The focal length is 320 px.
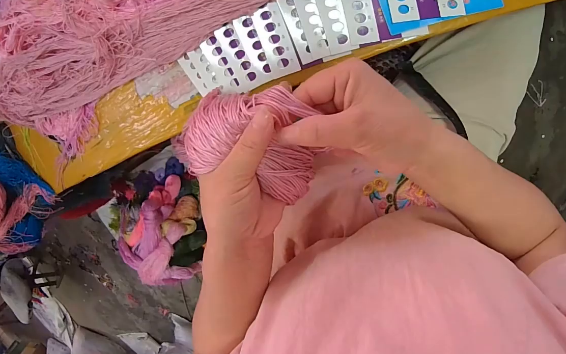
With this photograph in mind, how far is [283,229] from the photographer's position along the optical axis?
13.21 inches

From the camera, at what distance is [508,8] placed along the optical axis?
247mm

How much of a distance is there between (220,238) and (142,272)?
822 mm

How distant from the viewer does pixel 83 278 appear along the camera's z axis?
57.75 inches

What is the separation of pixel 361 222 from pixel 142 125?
0.958 ft

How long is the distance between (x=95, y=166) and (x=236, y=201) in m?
0.337

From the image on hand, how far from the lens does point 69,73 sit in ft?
1.045

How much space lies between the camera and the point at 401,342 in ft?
0.602

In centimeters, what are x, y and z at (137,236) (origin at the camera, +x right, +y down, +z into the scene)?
(-45.9, 19.5, 91.3)

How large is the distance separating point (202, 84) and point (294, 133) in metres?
0.189

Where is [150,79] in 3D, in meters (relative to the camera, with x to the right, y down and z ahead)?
(-0.166, -0.118, 0.355)

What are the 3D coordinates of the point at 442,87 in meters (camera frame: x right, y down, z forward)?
(0.208, -0.113, 0.364)

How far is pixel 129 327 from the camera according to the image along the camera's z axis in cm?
156.4

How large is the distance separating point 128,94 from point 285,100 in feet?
0.878

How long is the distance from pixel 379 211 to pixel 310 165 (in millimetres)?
101

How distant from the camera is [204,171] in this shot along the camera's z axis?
22.3cm

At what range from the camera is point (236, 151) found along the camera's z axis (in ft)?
0.675

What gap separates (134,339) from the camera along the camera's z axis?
1.614 m
